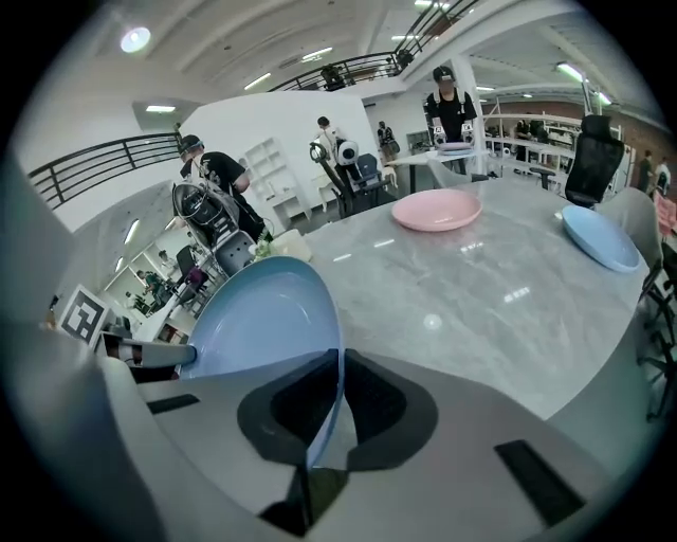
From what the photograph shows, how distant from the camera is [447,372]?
15.4 cm

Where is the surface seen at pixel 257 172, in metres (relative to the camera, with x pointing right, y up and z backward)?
(-1.842, 2.180, -2.887)

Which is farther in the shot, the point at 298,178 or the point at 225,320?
the point at 298,178

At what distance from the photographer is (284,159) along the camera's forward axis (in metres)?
2.836

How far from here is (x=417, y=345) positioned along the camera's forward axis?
0.194 metres

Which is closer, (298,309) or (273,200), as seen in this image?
(298,309)

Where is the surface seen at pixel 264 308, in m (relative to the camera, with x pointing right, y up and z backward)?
(-0.093, -0.044, -0.178)

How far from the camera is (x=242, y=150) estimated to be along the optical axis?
2.579 metres

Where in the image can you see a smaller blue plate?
[601, 235]

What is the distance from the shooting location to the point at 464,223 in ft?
1.017

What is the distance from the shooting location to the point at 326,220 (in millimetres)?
2895

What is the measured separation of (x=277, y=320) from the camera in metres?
0.162

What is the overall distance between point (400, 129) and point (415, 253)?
655.1cm

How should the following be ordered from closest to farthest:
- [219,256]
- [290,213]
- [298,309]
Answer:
[298,309] < [219,256] < [290,213]

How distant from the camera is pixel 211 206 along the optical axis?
2.553ft

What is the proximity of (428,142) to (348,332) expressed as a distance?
7284mm

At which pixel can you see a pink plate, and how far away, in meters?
(436, 211), 0.421 meters

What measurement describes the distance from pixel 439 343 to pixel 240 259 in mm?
1211

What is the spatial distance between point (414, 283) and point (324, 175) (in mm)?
3420
